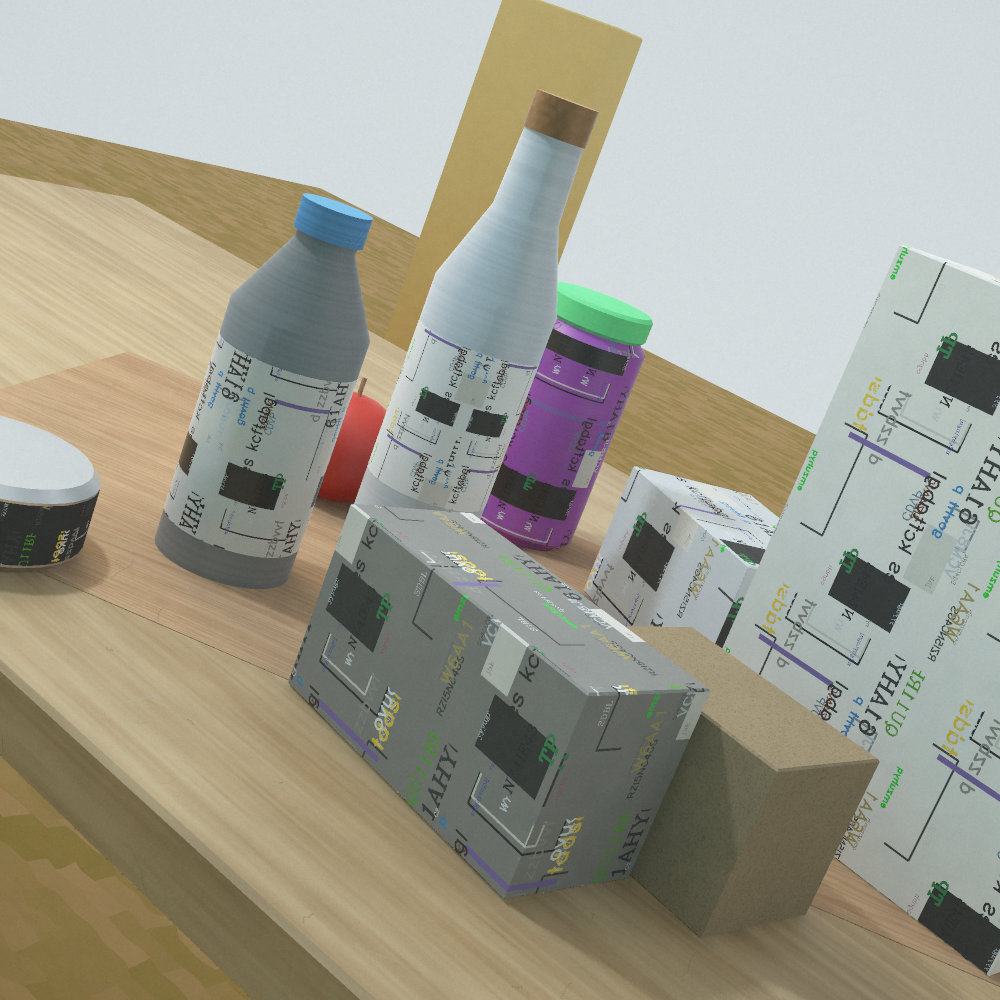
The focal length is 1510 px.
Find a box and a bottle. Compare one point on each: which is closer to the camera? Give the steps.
Box: at (494, 698), depth ~ 48.7 cm
Bottle: at (482, 330), depth ~ 67.7 cm
Comparison: 48.7 < 67.7
Closer to the camera: box
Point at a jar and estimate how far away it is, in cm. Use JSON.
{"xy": [567, 419], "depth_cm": 79.9}
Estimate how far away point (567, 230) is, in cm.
370.4
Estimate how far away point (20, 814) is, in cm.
153.4
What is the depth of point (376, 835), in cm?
48.8
